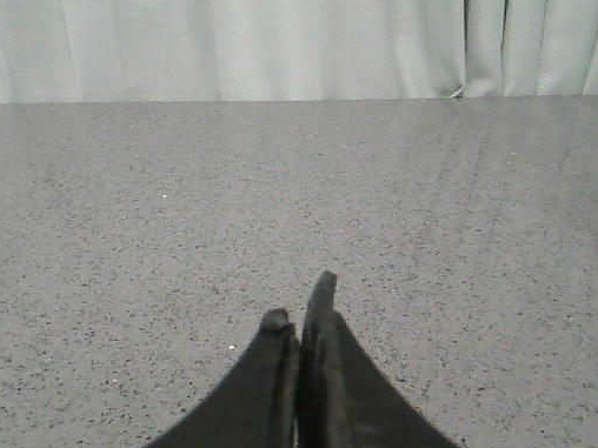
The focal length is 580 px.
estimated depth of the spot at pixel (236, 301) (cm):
41.6
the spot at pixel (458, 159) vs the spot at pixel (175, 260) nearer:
spot at pixel (175, 260)
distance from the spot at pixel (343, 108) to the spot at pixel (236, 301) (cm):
43.4
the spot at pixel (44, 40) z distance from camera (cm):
74.0
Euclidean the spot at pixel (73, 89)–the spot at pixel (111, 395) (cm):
55.2
